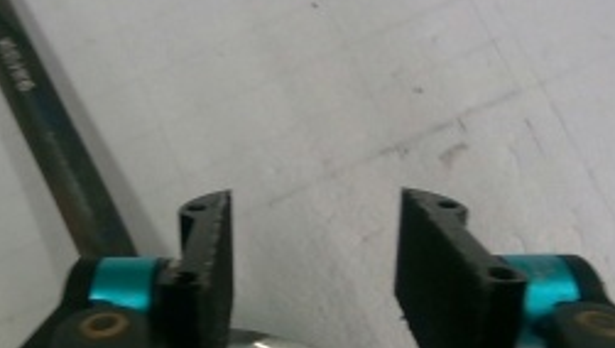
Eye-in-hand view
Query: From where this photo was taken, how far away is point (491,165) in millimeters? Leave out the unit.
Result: 185
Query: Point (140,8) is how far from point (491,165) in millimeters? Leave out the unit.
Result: 133
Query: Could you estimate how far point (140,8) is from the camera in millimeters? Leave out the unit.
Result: 190
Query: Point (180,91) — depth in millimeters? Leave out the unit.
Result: 185
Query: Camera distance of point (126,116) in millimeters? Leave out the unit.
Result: 182
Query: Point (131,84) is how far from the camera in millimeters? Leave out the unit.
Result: 184
